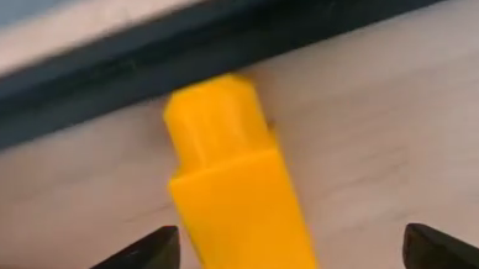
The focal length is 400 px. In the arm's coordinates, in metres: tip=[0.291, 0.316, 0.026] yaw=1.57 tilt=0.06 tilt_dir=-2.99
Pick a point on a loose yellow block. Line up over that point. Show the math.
Loose yellow block: at (231, 189)
Where the gripper would land: (290, 244)
Offset right in the image ≈ -0.016 m
Offset up in the image ≈ 0.016 m
Image right, in the arm's axes = (cos(yaw), sin(yaw)) = (cos(1.57), sin(1.57)) = (0.001, 1.000)
Image up, in the arm's axes = (-sin(yaw), cos(yaw)) = (-1.000, 0.001)
Move = offset right × image right + offset up × image up = -0.016 × (0.001, 1.000) + 0.016 × (-1.000, 0.001) = (-0.016, -0.016) m
Target = tip + move = (0.291, 0.316) + (-0.016, -0.016) = (0.275, 0.300) m
Length of the move = √((-0.016)² + (-0.016)²) = 0.023 m
Lined up already (within 0.02 m)? 0.023 ≥ 0.02, so no
